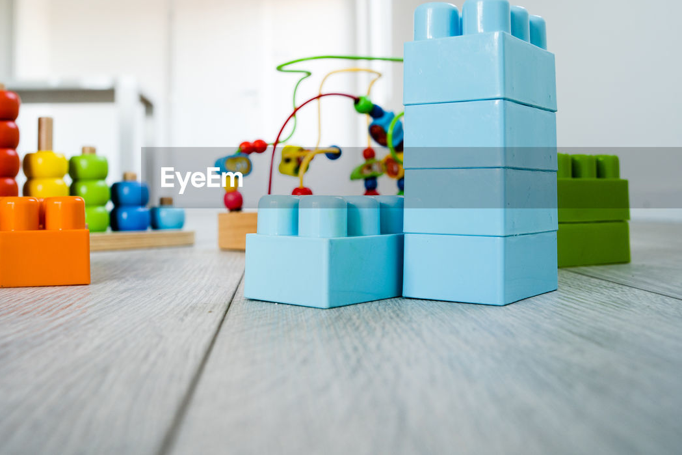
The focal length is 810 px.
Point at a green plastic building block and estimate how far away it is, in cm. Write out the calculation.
Pixel: (591, 211)
Endpoints: (588, 154), (595, 264)
Apparent size = sqrt((595 - 588)^2 + (264 - 154)^2) = 110 px
Real size: about 8.3 cm
Depth = focal length * real size / apparent size = 810 * 8.3 / 110 = 61.1 cm
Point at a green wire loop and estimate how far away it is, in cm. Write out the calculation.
Pixel: (308, 74)
Endpoints: (278, 139), (403, 59)
Apparent size = sqrt((403 - 278)^2 + (139 - 59)^2) = 148 px
Real size: about 13.1 cm
Depth = focal length * real size / apparent size = 810 * 13.1 / 148 = 71.7 cm
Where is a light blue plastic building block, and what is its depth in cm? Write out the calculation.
Pixel: (325, 250)
Endpoints: (247, 258), (402, 241)
Apparent size = sqrt((402 - 247)^2 + (258 - 241)^2) = 156 px
Real size: about 8.7 cm
Depth = focal length * real size / apparent size = 810 * 8.7 / 156 = 45.2 cm
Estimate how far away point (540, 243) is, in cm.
48.1
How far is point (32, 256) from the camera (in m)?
0.510
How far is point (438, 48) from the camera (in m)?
0.461
